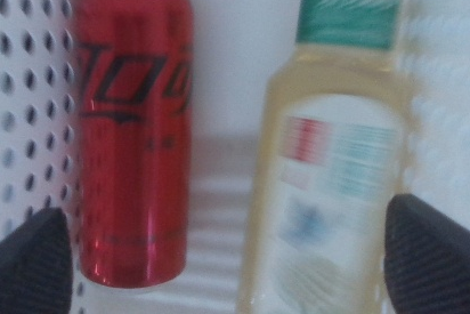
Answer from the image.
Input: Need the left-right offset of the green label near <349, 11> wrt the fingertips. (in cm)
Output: right by 4.8
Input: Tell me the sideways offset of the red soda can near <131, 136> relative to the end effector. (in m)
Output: left by 0.041
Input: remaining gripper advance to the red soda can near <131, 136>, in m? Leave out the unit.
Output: 0.108
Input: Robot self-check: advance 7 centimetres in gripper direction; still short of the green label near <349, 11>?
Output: yes
